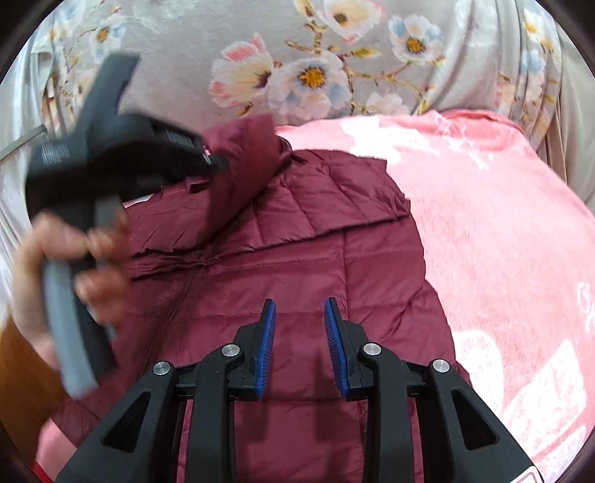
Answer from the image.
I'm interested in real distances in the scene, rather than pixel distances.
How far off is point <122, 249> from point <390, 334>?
approximately 18.2 centimetres
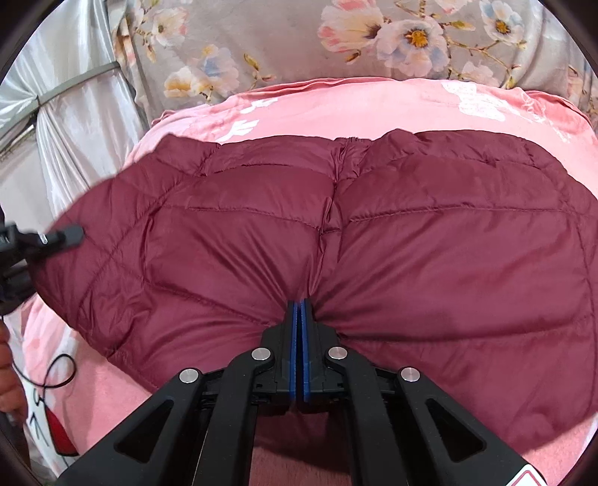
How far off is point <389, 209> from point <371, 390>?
approximately 9.4 centimetres
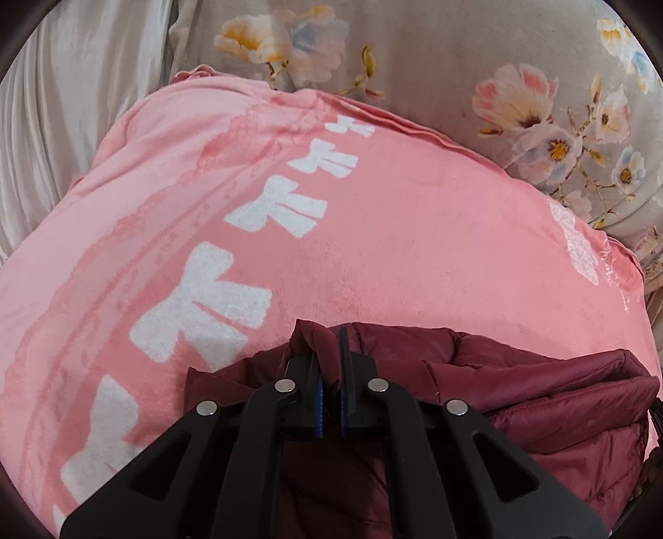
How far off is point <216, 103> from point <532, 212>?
approximately 63.0 centimetres
